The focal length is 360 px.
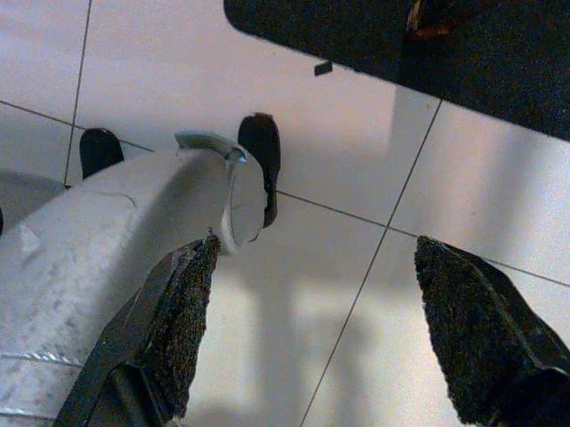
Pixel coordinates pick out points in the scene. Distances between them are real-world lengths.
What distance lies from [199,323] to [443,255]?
0.069m

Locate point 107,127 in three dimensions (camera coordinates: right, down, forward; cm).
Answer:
(-30.6, -13.9, 61.8)

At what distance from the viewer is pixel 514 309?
7.6 centimetres

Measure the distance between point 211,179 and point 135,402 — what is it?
168mm

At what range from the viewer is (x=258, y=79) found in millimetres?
591

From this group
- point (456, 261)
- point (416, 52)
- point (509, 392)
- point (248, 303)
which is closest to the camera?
point (509, 392)

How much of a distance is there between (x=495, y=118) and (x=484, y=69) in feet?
0.259

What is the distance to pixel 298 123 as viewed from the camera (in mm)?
604

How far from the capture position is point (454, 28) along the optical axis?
535 millimetres

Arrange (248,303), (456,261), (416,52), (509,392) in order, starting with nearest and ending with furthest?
(509,392), (456,261), (416,52), (248,303)

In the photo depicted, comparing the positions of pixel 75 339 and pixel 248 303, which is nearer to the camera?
pixel 75 339

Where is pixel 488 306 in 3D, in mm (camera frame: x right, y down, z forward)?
(44, 21, 78)

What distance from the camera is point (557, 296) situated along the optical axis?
64.4 cm

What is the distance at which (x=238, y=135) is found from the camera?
59.8cm

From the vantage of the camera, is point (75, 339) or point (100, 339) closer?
point (100, 339)

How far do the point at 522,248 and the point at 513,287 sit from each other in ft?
2.162

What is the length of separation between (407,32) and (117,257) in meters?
0.568

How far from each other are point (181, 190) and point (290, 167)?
45.4 cm

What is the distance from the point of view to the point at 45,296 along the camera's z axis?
0.358 ft

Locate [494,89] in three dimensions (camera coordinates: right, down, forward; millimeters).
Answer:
(329, -187, 563)

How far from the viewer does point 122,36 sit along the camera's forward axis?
58.9 cm

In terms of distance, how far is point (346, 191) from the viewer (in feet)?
2.052

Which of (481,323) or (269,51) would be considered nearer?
(481,323)
